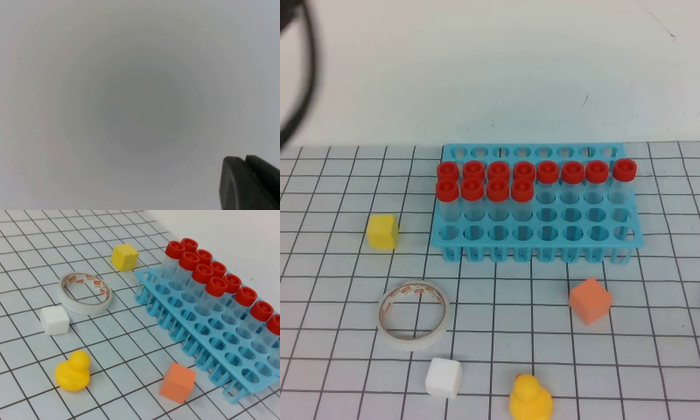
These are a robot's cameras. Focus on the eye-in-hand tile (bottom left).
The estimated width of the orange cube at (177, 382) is 4 centimetres.
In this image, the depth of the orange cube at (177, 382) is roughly 46 centimetres.
